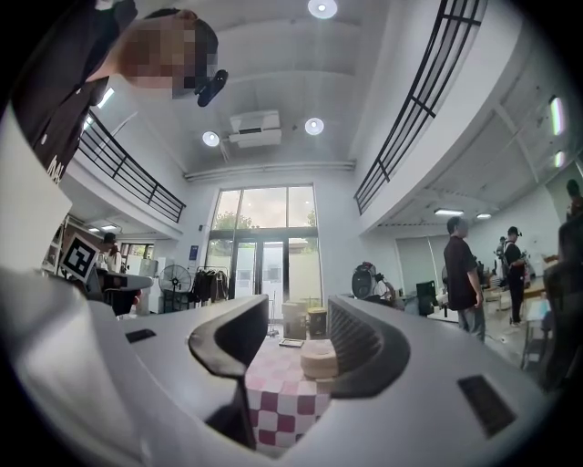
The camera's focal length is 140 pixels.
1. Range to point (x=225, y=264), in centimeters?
It's 378.0 cm away.
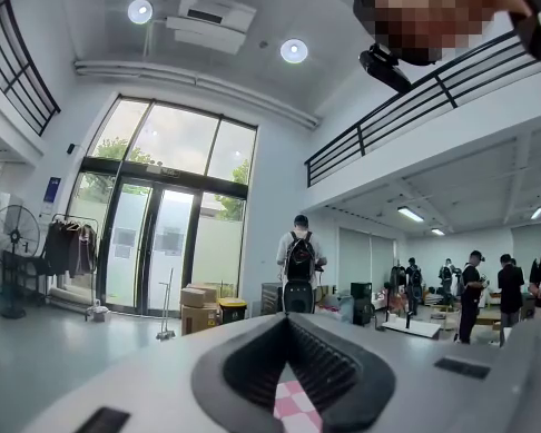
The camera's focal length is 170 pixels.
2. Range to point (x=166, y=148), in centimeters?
It's 307.6 cm away.
